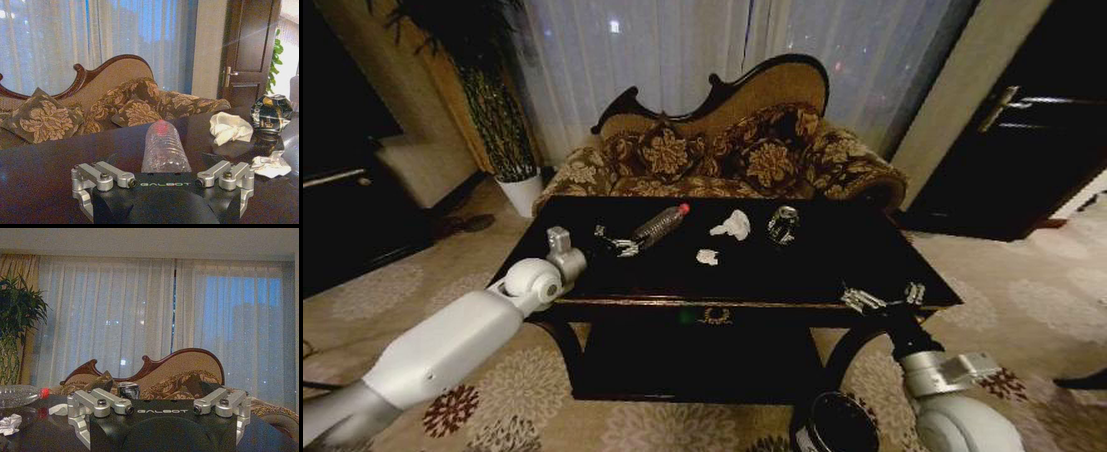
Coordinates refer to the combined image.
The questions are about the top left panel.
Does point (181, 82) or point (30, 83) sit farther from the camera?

point (181, 82)

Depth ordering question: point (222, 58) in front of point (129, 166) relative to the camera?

no

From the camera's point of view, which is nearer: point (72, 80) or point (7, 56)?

point (7, 56)

